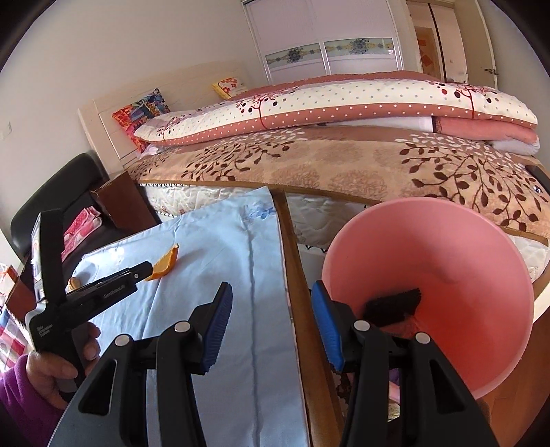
Query: Looking at this photo, would you say the surface at 98,275 is nearer to the camera than the surface at 235,91?
Result: yes
Query: Not the pixel distance, the real one: how far is the surface at 286,215 from the surface at 154,102?
Result: 144.4 cm
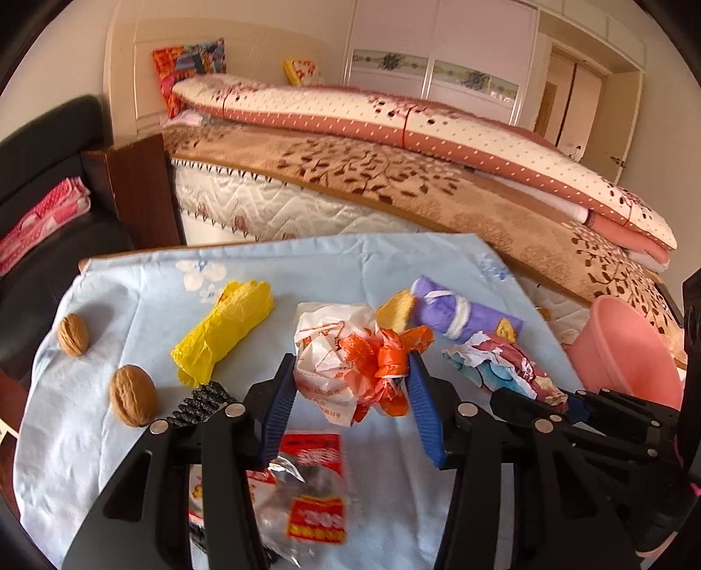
Query: Looking at this photo, would you say the surface at 292,78 is nearer to the camera than the surface at 367,288?
Result: no
Query: Not the pixel distance, the real one: how far is the surface at 234,185 from the surface at 292,78?
Result: 145.2 cm
